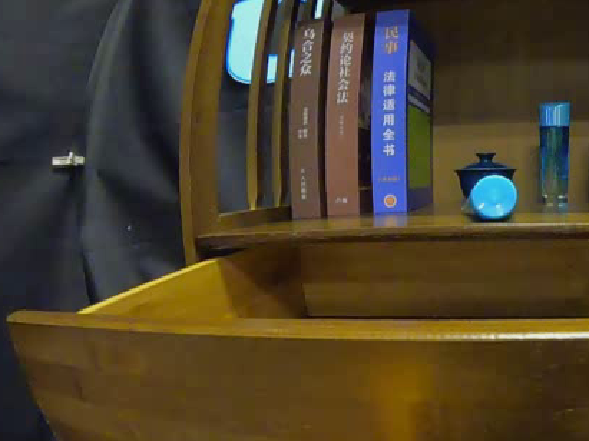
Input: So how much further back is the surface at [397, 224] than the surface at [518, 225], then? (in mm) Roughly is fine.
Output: 68 millimeters
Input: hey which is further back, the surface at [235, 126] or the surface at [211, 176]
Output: the surface at [235, 126]
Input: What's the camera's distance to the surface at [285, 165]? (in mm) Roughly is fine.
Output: 529 millimeters
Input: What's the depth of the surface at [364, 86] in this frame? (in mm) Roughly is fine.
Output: 511 millimeters
